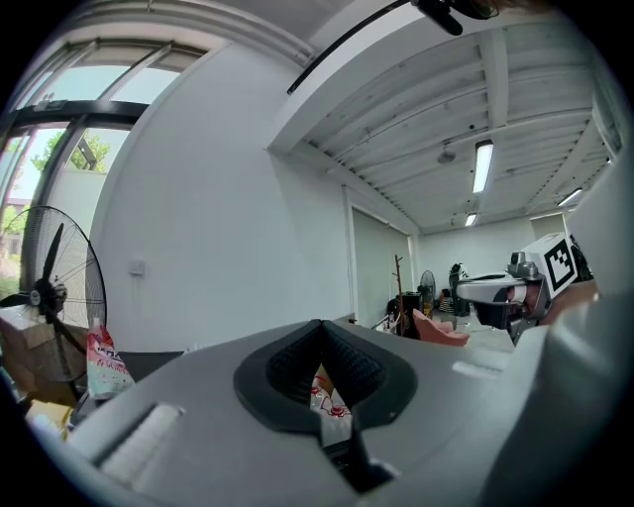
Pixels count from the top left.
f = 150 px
(1) Quick one: the point at <400, 316> nearer the lens than the point at <195, 215>? Yes or no?
Solution: No.
(2) Determine whether the point at <315, 136> is located at a distance greater than 2400 mm from the camera. Yes or no?
Solution: No.
(3) So how far away from us is the point at <228, 188> in this picture? Tell me briefly.
Solution: It's roughly 924 mm from the lens.
(4) Of the point at <334, 256> and the point at <316, 119>, which one is farther from the camera? Tell me briefly.
Solution: The point at <334, 256> sits farther back.
(5) Estimate the distance between the camera and the point at <322, 117>. Tell me briefly.
Solution: That's 893 mm.
(6) What's the straight distance from the point at <195, 215> over to the point at <315, 136>? Tell me briefly.
Solution: About 1337 mm, straight-line.
(7) How far is the point at <228, 188> from the point at <316, 119>? Tell me briefly.
Solution: Straight line: 829 mm.
